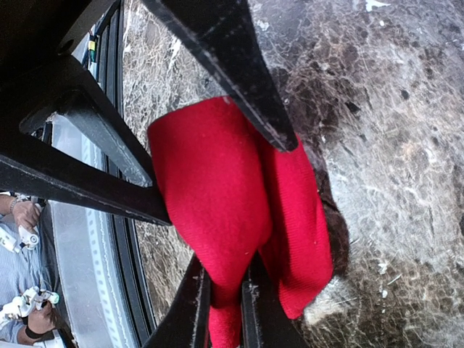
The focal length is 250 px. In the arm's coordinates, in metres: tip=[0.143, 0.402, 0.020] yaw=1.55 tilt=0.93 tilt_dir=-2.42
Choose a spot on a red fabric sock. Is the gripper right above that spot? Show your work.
Red fabric sock: at (241, 197)
Where the gripper would land: (256, 252)
Error right in the image: about 0.011 m (measured parallel to the ground, though from here the point appears left of the landing spot)
Error up in the image: about 0.023 m
Image right, in the arm's axes = (cos(yaw), sin(yaw)) = (cos(1.55), sin(1.55)) = (0.021, 1.000)
Image up, in the arm's axes = (-sin(yaw), cos(yaw)) = (-1.000, 0.021)
Move = error right * image right + error up * image up = 0.011 * (0.021, 1.000) + 0.023 * (-1.000, 0.021) = (-0.023, 0.011) m
Target = tip + move = (0.143, 0.402) + (-0.023, 0.011) = (0.120, 0.413) m
Length of the move = sqrt((-0.023)^2 + 0.011^2) = 0.025 m
Lined up (within 0.02 m)? 0.025 >= 0.02, so no
